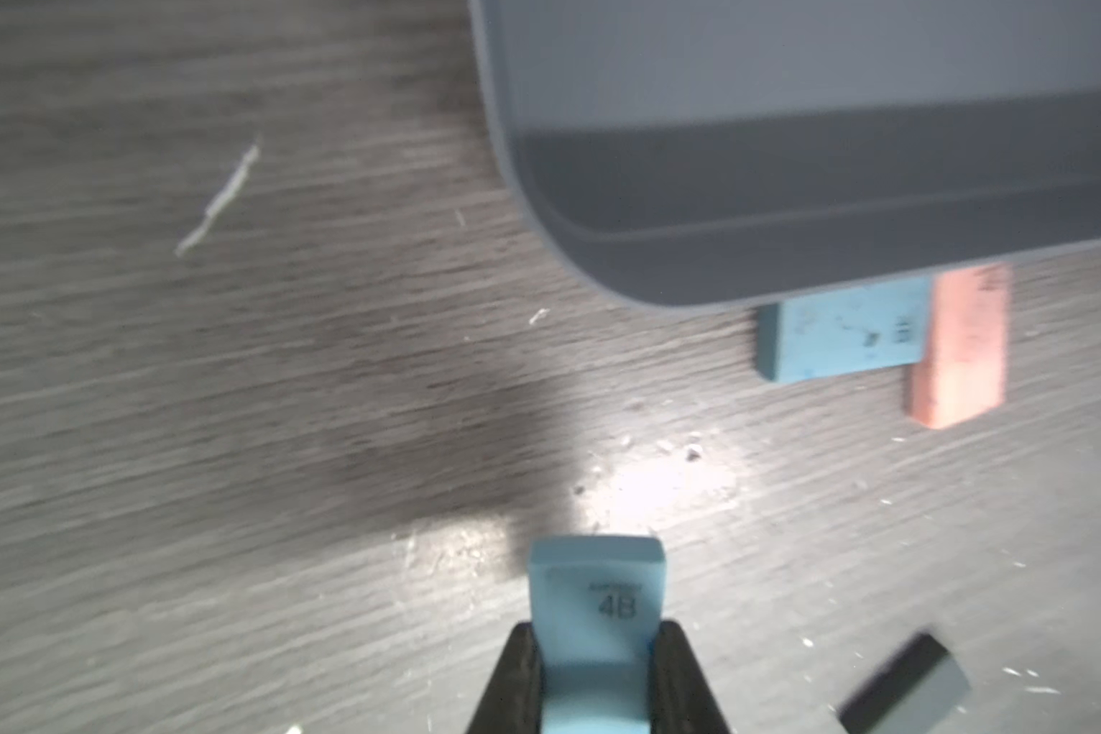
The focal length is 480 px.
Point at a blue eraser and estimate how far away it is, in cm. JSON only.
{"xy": [850, 330], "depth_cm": 11.9}
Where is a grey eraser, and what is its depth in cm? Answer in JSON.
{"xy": [908, 698], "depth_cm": 16.6}
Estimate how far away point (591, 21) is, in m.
0.09
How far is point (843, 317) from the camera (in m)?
0.12
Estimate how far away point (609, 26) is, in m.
0.09
